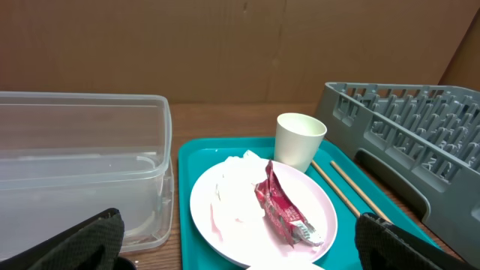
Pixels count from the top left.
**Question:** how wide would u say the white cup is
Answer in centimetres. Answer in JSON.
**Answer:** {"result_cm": 6.7}

